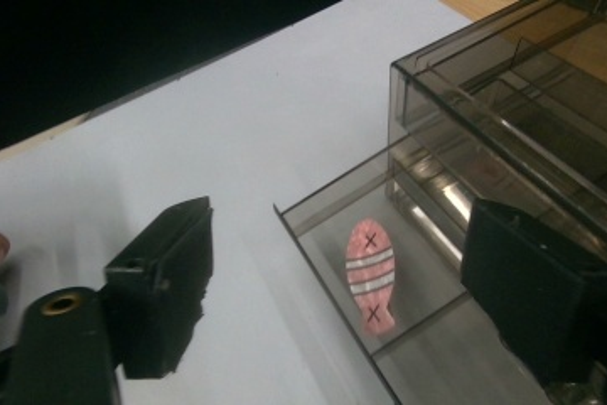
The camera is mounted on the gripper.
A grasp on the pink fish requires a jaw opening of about 2.1 cm.
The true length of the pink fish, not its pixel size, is 5.6 cm.
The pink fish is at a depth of 18.1 cm.
